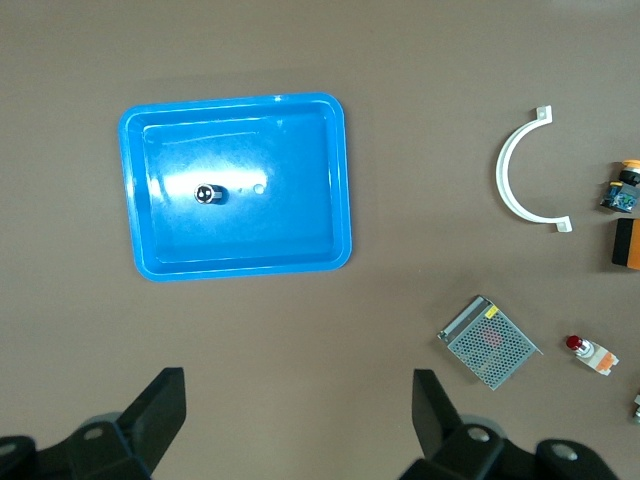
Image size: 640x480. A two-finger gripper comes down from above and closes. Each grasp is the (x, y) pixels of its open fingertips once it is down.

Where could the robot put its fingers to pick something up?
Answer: [[209, 209], [215, 179]]

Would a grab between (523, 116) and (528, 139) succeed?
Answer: Yes

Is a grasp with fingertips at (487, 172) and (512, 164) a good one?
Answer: Yes

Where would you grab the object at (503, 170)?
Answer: [[482, 185], [516, 171]]

